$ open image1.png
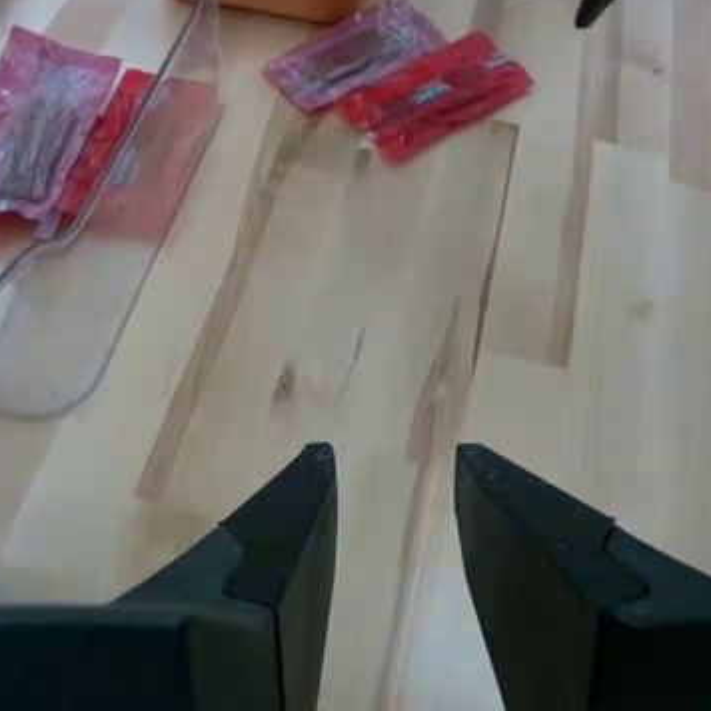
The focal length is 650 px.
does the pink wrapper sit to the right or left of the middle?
Left.
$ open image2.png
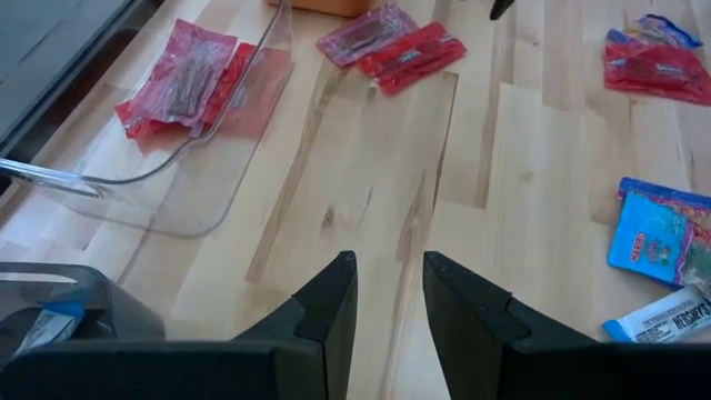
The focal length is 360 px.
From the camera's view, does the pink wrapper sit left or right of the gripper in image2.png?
Left.
